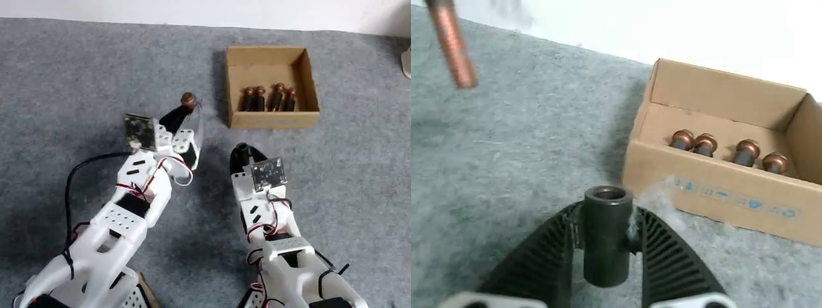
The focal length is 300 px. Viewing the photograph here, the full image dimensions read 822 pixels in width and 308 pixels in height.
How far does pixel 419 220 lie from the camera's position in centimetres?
18.9

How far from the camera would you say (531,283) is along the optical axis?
81 millimetres

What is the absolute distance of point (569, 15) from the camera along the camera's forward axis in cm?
41.2

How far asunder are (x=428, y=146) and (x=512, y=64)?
6.26 inches

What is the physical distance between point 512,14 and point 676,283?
0.460 meters

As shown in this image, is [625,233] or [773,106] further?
[773,106]

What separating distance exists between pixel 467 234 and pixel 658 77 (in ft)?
0.744

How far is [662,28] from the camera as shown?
0.384m

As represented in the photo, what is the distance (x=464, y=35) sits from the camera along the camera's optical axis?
0.403 metres

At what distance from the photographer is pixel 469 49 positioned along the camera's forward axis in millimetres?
375

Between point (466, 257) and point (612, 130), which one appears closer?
point (466, 257)

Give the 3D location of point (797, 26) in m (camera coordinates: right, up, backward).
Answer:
(0.208, 0.146, -0.336)

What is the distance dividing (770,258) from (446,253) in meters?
0.202

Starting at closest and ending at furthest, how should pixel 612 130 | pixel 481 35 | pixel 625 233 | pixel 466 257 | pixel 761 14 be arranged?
1. pixel 625 233
2. pixel 466 257
3. pixel 612 130
4. pixel 761 14
5. pixel 481 35

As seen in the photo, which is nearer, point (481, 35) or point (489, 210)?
point (489, 210)

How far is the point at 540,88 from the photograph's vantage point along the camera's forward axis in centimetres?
32.6

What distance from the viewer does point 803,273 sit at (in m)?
0.190

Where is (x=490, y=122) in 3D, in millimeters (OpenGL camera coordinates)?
(-114, 29, -272)

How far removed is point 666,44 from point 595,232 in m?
0.345

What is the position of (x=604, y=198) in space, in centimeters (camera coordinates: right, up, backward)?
(-0.5, -1.7, -11.5)

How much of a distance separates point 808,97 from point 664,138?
0.144 m

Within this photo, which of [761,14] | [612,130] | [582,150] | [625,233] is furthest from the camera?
[761,14]

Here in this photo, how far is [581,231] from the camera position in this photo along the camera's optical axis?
0.109 metres
